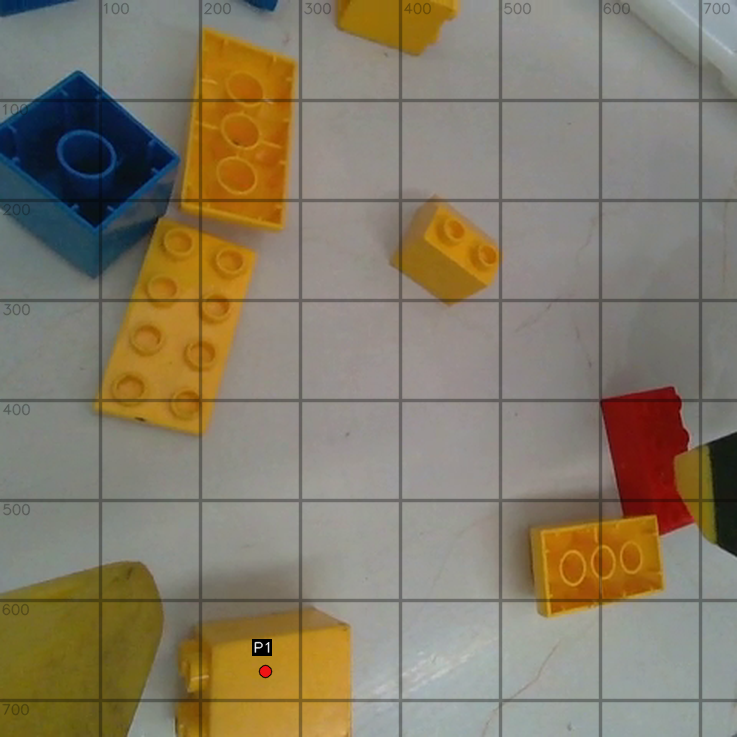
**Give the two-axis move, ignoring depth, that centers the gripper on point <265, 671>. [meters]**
left by 0.051 m, down by 0.071 m

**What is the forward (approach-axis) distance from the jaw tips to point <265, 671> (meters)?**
0.040 m

